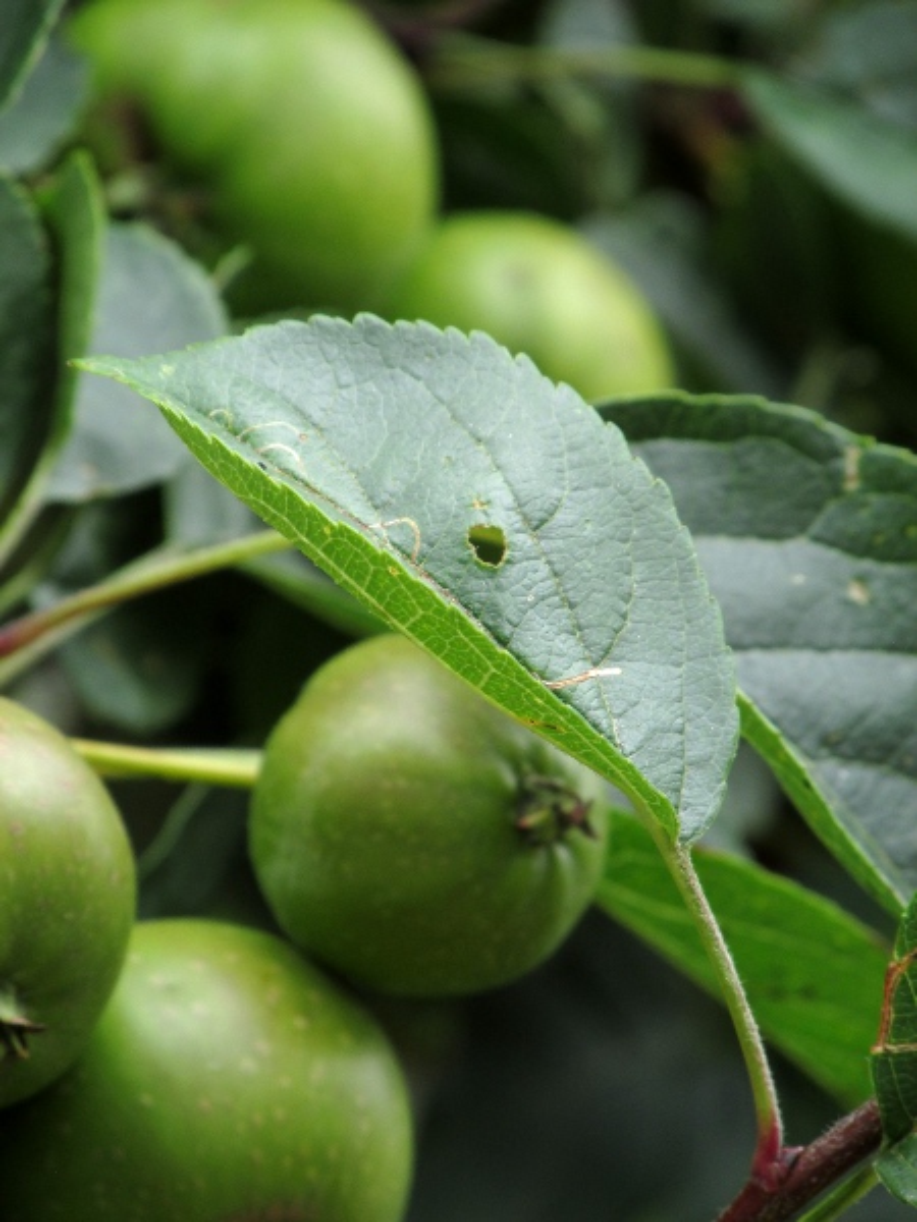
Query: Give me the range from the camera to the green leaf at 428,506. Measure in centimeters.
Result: Roughly 24.0 cm.
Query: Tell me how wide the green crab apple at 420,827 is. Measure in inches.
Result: Roughly 1.5 in.
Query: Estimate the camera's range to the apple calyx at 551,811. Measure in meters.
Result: Roughly 0.263 m.
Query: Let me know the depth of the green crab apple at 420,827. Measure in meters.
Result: Roughly 0.260 m.
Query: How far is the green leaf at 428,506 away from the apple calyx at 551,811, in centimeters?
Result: Roughly 4.1 cm.
